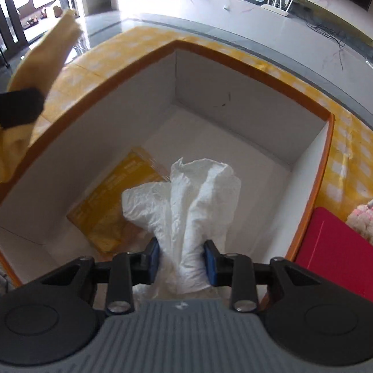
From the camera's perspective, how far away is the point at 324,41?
0.965m

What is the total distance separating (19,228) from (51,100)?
0.880 ft

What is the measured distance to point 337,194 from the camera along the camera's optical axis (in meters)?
0.262

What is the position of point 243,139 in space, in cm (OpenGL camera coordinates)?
(8.0, 6.6, -28.6)

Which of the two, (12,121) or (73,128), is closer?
(12,121)

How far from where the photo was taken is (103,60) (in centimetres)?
37.9

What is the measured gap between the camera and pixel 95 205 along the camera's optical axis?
0.192 m

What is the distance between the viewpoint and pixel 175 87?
11.47 inches

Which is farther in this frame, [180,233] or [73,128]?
[73,128]

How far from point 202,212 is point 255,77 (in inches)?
6.77

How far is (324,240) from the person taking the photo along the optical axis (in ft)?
0.374

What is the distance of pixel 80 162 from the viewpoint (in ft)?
0.686

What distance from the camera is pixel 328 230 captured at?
117 mm

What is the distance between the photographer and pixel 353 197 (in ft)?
0.860

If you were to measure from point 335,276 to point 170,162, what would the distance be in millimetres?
217

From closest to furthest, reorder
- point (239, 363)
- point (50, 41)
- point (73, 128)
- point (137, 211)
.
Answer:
point (239, 363), point (50, 41), point (137, 211), point (73, 128)

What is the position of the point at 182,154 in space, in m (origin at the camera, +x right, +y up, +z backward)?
(-0.005, 0.041, -0.272)

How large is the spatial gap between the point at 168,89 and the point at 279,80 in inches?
5.99

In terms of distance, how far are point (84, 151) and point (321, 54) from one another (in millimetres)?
1600

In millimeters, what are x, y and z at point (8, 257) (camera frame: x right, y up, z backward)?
(-135, -53, -115)

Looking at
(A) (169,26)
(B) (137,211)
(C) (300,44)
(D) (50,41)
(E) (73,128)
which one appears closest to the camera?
(D) (50,41)

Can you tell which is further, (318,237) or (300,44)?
(300,44)

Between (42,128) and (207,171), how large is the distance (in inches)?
11.90
